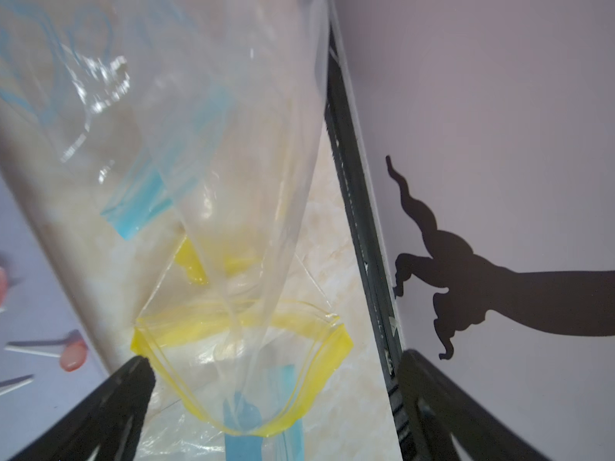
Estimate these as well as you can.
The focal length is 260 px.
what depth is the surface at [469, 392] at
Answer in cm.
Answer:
Approximately 32.1 centimeters.
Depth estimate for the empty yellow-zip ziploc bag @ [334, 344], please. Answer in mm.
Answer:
Approximately 281 millimeters.
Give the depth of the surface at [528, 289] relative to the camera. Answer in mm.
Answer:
Approximately 241 millimeters.
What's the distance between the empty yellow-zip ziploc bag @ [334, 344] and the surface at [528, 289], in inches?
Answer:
Approximately 6.8 inches.
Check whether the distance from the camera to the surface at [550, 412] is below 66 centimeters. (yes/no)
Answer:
Yes.
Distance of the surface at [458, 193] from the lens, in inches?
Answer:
Approximately 10.0 inches.
